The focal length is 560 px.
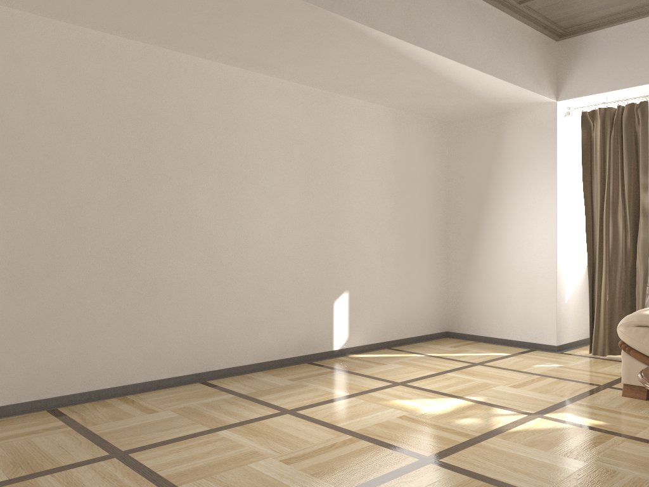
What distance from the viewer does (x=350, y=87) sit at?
4739 mm

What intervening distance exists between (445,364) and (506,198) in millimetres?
1878

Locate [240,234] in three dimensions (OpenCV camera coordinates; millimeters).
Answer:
(-633, -69, 4233)

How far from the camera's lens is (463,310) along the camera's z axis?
5.88 metres

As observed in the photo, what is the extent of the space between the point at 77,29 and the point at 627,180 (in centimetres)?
440

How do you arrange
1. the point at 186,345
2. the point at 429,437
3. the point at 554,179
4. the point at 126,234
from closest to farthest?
the point at 429,437, the point at 126,234, the point at 186,345, the point at 554,179

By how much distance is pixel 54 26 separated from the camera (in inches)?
131

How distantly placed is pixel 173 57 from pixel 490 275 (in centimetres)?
361

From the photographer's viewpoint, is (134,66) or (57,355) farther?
(134,66)

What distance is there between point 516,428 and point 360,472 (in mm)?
1050

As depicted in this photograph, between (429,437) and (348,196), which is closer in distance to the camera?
(429,437)

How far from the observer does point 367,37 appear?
360 centimetres

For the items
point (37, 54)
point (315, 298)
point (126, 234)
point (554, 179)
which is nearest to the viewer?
point (37, 54)

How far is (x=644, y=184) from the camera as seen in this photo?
472 cm

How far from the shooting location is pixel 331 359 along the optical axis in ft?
15.8

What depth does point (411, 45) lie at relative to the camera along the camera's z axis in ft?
12.3

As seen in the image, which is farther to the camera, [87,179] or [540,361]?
[540,361]

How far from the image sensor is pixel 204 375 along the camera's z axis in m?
4.01

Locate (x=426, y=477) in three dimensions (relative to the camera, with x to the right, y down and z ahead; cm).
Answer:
(42, 97, 233)

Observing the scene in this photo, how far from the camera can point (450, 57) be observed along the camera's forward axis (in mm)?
4029

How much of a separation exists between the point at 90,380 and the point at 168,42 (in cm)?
222

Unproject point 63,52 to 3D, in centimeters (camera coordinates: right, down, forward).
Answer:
(-157, -114, 337)

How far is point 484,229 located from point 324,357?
2.17 meters
